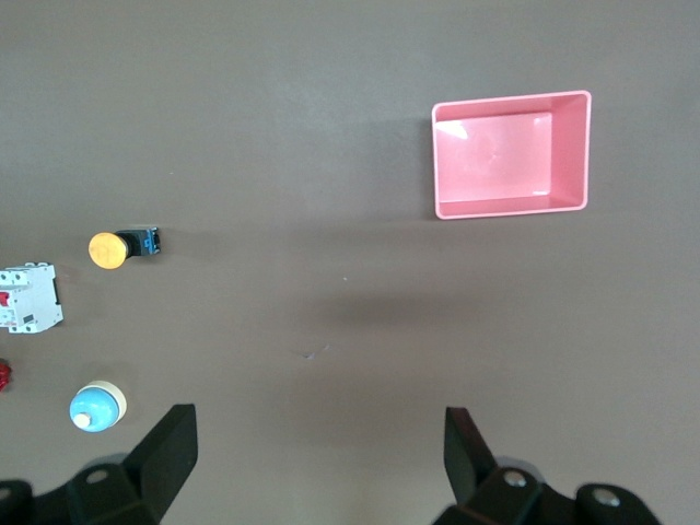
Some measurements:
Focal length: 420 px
The box at (510, 170) is how far from the camera? about 46.8 centimetres
From this vantage point, how far off is the button at (111, 248)? about 44.0 centimetres
Range to pixel (311, 55)? about 45.7 centimetres
Camera-to-pixel (653, 229) range? about 47.4 centimetres
Distance from pixel (415, 83) to the button at (111, 248)? about 36.8 centimetres
How far away does pixel (581, 159) sit from the point where this was shot? about 40.3 centimetres
